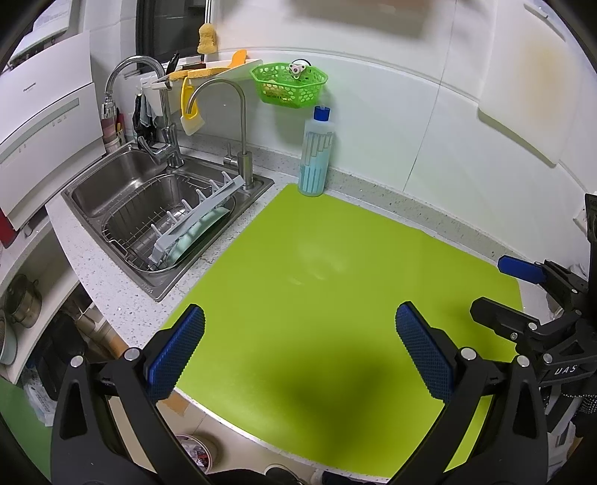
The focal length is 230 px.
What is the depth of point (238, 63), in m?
0.40
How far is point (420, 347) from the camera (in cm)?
7.8
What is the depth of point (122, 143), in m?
0.78
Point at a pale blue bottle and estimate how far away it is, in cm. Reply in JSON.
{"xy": [318, 140], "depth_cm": 43.8}
